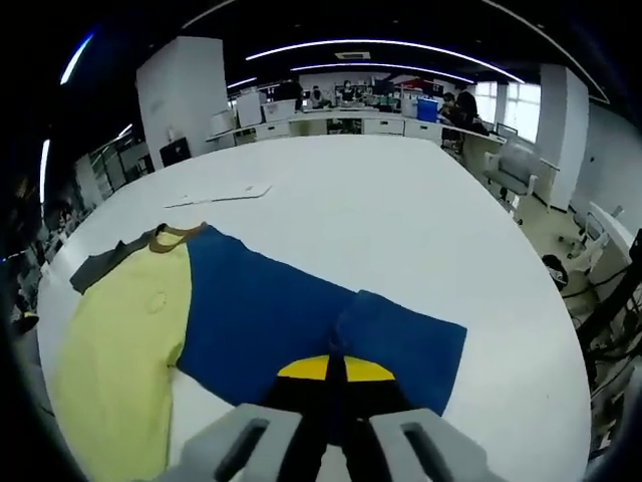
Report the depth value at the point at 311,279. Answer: The point at 311,279 sits about 194 millimeters away.
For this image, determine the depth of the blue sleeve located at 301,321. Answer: Roughly 161 millimeters from the viewpoint.
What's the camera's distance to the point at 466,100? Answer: 2355 millimeters or so.
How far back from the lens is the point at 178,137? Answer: It's roughly 1706 millimeters from the lens.
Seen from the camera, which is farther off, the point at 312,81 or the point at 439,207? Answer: The point at 312,81 is deeper.
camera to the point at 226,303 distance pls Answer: I'd estimate 175 millimeters.
